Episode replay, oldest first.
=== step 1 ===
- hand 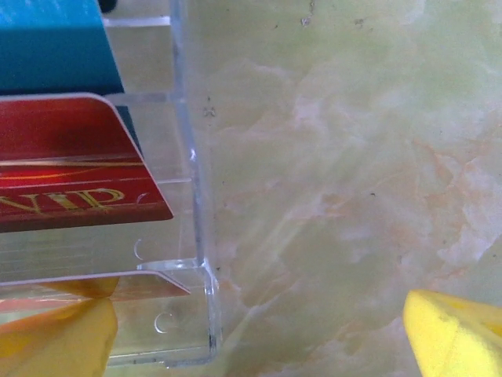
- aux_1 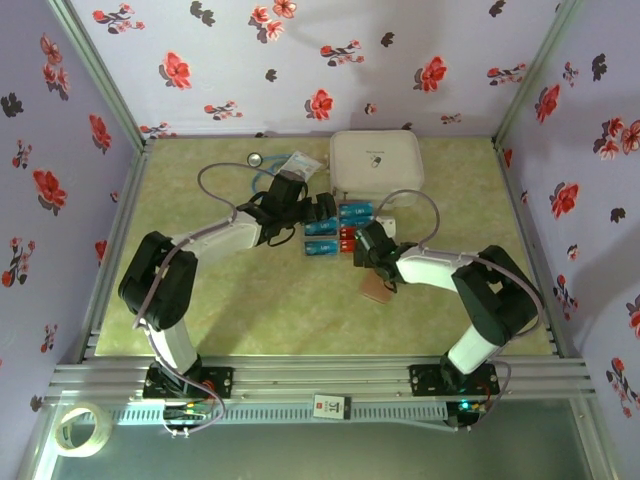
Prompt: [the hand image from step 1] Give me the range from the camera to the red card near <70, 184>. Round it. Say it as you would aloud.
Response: Eight centimetres.

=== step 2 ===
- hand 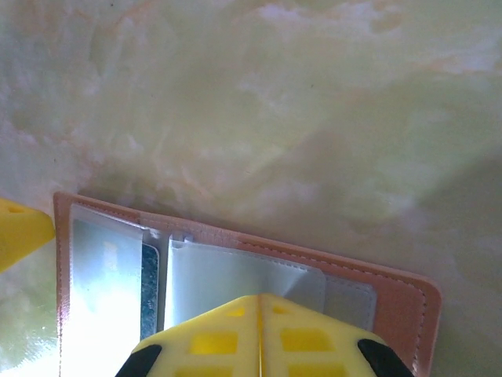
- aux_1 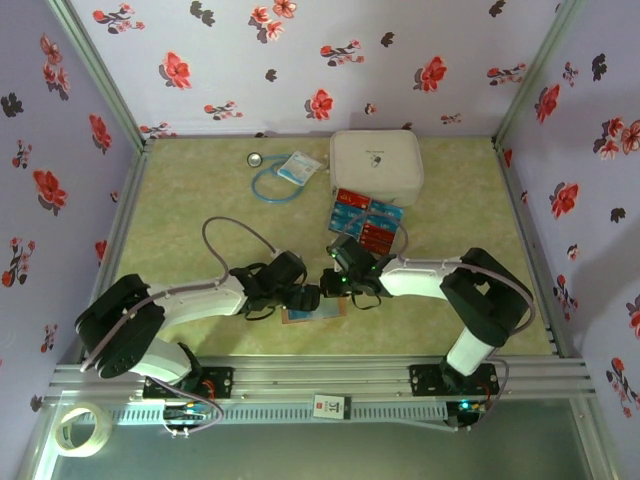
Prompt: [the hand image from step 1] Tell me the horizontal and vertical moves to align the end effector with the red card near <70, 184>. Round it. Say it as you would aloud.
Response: Left five centimetres; up four centimetres.

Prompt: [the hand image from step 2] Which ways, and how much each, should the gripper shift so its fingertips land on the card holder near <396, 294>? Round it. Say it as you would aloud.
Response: Right four centimetres; up one centimetre; back one centimetre.

